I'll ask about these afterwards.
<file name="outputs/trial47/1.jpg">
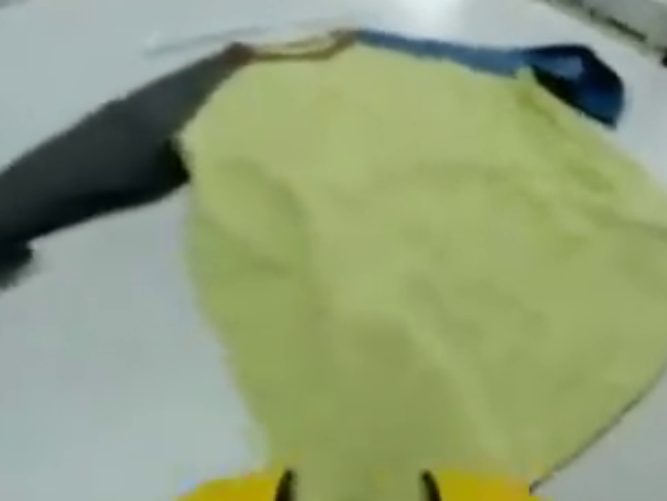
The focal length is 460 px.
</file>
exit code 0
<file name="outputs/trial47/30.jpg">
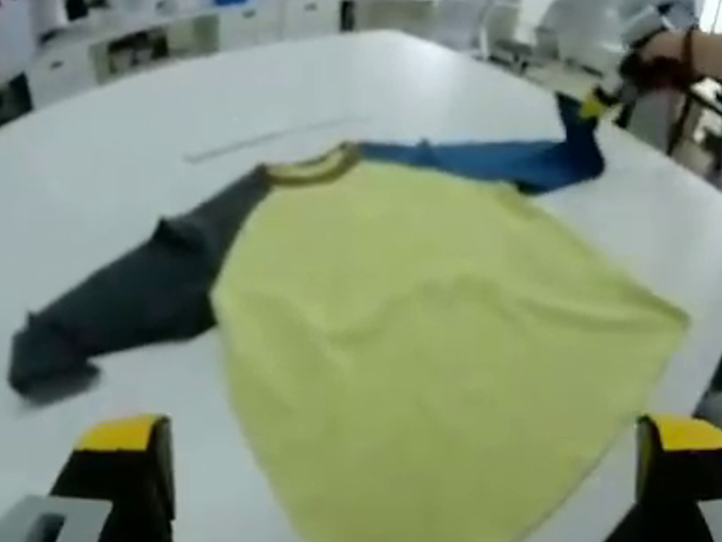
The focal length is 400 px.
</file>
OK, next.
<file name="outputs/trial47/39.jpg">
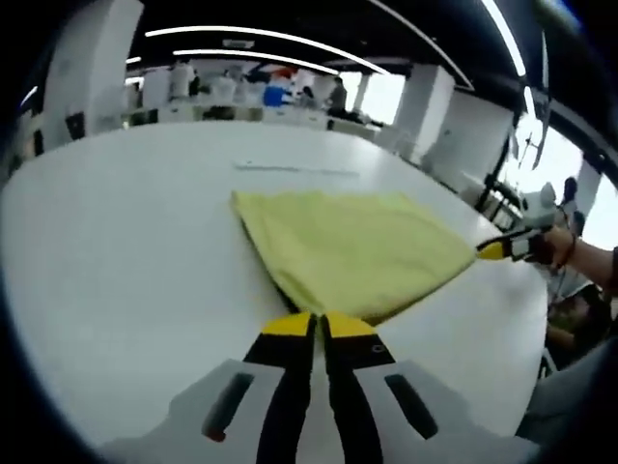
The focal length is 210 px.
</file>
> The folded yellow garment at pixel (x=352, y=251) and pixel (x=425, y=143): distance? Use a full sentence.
The straight-line distance between the folded yellow garment at pixel (x=352, y=251) and pixel (x=425, y=143) is 4.417 meters.
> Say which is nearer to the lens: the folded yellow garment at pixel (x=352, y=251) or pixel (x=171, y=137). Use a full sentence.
The nearer to the camera, of the folded yellow garment at pixel (x=352, y=251) and pixel (x=171, y=137), is the folded yellow garment at pixel (x=352, y=251).
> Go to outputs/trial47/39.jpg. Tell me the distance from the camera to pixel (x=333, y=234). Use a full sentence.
As far as I can tell, pixel (x=333, y=234) is 0.245 meters from the camera.
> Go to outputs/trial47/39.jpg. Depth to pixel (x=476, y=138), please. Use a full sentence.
The image puts pixel (x=476, y=138) at a depth of 3.122 meters.
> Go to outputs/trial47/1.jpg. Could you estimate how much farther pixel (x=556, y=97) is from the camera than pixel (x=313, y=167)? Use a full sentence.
Pixel (x=556, y=97) sits deeper in the scene than pixel (x=313, y=167), by 0.108 meters.
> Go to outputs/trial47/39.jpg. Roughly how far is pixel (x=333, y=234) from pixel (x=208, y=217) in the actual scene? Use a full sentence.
As the crow flies, pixel (x=333, y=234) to pixel (x=208, y=217) is 0.152 meters.
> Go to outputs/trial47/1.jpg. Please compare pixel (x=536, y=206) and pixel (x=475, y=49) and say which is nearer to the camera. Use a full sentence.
Out of pixel (x=536, y=206) and pixel (x=475, y=49), closest to the camera is pixel (x=536, y=206).
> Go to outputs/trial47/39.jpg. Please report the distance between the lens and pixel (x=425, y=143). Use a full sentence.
Looking through the camera, pixel (x=425, y=143) is about 3.609 meters away.
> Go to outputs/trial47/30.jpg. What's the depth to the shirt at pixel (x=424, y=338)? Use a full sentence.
Looking through the camera, the shirt at pixel (x=424, y=338) is about 0.286 meters away.
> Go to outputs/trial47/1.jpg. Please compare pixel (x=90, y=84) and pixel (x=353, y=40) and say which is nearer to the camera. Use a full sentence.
Checking pixel (x=90, y=84) against pixel (x=353, y=40), the one with less depth is pixel (x=90, y=84).
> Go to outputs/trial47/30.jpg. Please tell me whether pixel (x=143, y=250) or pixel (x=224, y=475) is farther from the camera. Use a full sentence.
Of the two, pixel (x=143, y=250) and pixel (x=224, y=475), the farther is pixel (x=143, y=250).
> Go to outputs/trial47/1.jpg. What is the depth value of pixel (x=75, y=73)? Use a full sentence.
Measured from the camera, pixel (x=75, y=73) is 0.395 meters away.
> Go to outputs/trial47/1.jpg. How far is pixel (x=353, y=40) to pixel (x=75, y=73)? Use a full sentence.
In the real scene, pixel (x=353, y=40) and pixel (x=75, y=73) are separated by 0.287 meters, point to point.
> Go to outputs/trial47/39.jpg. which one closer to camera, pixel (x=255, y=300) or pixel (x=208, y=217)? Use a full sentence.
Of the two, pixel (x=255, y=300) and pixel (x=208, y=217), the one nearest the camera is pixel (x=255, y=300).
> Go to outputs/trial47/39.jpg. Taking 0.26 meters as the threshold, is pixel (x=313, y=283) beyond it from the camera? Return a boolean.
False
